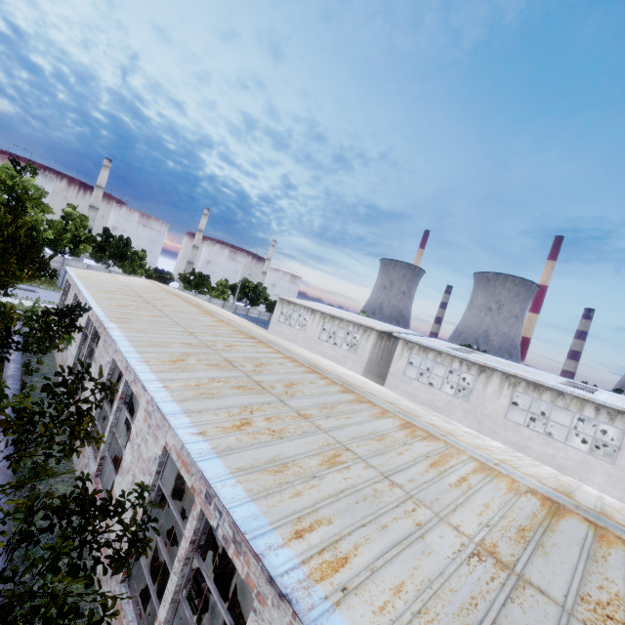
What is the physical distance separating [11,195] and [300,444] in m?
30.5

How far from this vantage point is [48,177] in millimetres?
66125

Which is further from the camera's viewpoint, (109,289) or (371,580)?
(109,289)

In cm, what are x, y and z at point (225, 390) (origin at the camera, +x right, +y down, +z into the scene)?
(-231, 206, 827)

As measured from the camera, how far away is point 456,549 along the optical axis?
15.0 ft

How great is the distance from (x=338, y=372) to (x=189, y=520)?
31.5 feet

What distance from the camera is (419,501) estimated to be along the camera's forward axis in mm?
5484

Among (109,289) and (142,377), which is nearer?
(142,377)

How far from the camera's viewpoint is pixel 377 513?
195 inches

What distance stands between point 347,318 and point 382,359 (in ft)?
18.0

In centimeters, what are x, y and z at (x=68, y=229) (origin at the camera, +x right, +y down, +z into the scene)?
(-3686, -1249, 4728)

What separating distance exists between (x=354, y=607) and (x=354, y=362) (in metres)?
27.9

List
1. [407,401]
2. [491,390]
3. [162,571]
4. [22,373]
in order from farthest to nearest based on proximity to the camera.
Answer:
1. [491,390]
2. [22,373]
3. [407,401]
4. [162,571]

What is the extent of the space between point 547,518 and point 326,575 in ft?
15.9

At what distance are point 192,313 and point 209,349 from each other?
676 centimetres

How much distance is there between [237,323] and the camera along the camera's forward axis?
18.6 meters

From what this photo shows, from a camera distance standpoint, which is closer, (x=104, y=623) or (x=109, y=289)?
(x=104, y=623)

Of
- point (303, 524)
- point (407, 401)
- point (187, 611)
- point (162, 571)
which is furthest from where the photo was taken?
point (407, 401)

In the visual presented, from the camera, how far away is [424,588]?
3.81 metres

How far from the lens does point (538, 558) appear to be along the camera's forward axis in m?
4.78

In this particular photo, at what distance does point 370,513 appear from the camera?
16.1 ft

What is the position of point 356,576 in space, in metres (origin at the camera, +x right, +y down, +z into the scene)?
(0.53, 3.18, 3.76)

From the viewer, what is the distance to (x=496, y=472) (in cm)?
724
